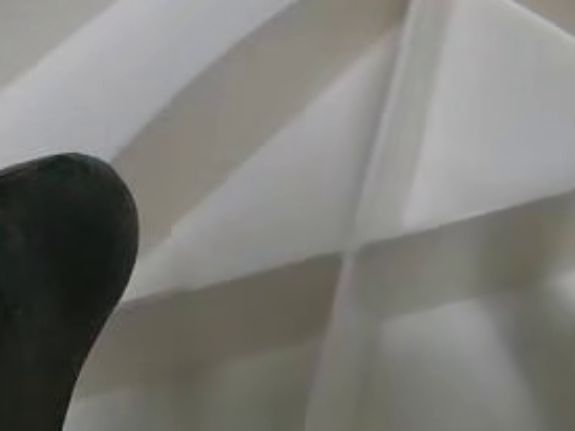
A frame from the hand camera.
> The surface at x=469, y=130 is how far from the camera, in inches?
That's 6.8 inches.
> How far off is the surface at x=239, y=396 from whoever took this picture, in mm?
The depth is 156 millimetres.
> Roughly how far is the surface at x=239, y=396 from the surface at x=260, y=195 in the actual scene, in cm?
4.0 centimetres
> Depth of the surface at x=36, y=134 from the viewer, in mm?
It's roughly 184 millimetres from the lens.
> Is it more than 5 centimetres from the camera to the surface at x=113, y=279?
Yes.
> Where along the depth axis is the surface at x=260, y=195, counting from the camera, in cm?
17.2 centimetres or so.
